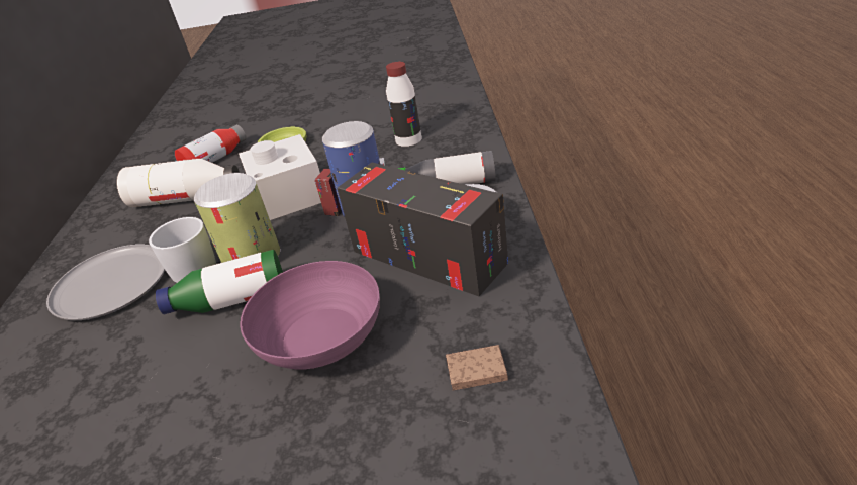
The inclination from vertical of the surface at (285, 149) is 90°.
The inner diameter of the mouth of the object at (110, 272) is 0.14 m.
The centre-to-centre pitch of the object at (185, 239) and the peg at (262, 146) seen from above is 0.18 m.
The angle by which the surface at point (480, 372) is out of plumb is 89°.
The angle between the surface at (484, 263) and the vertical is 0°.
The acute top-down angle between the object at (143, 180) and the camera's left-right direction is 1°.
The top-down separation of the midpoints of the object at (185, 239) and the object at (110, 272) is 0.11 m.
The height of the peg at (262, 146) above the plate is 0.02 m.
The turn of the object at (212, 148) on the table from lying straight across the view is 49°.
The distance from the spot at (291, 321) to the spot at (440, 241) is 0.19 m.
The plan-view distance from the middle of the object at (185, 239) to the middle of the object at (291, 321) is 0.25 m.
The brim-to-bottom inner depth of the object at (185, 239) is 0.05 m.
